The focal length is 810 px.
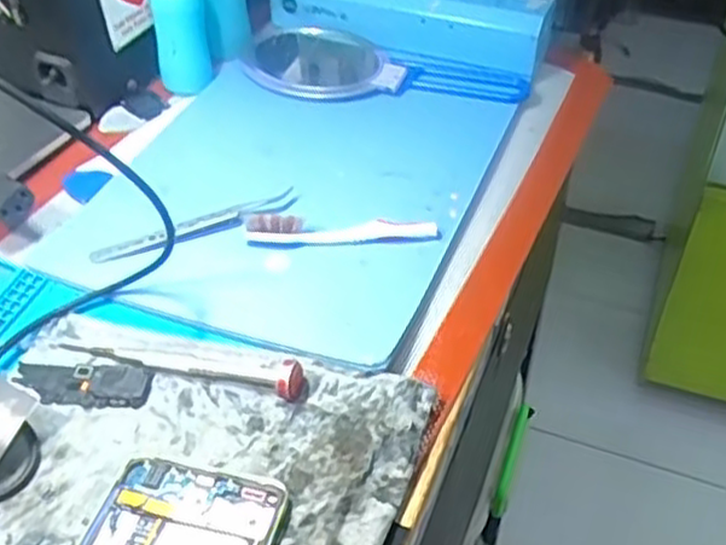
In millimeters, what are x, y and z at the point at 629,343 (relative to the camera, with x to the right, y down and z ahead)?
(503, 134, 1497)

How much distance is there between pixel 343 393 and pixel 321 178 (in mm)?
167

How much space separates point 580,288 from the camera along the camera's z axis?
5.281ft

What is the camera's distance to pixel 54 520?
335 millimetres

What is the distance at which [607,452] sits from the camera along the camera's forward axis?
4.321ft

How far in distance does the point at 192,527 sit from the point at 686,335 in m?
1.06

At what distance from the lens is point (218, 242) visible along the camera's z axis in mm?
442

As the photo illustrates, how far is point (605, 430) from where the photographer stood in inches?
52.67

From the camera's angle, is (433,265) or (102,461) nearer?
(102,461)

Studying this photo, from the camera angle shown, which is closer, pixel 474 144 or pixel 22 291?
pixel 22 291

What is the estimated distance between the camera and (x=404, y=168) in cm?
50.0

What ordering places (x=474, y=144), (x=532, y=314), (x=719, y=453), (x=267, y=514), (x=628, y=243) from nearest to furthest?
(x=267, y=514) < (x=474, y=144) < (x=532, y=314) < (x=719, y=453) < (x=628, y=243)

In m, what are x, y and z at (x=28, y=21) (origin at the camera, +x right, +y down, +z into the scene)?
(-0.208, -0.157, 0.513)

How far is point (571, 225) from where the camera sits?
1756 mm

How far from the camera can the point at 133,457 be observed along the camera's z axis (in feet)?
1.16

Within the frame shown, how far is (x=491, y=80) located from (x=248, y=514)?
0.37 meters

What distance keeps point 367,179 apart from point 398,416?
0.18 m

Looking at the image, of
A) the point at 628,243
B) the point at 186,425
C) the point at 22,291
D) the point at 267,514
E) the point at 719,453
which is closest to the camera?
the point at 267,514

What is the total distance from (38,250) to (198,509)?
0.663ft

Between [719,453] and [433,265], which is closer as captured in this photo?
[433,265]

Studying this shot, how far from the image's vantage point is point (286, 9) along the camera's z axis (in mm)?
617

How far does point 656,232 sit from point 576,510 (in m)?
0.68

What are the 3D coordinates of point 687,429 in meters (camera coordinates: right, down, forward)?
(0.550, 0.266, 1.341)
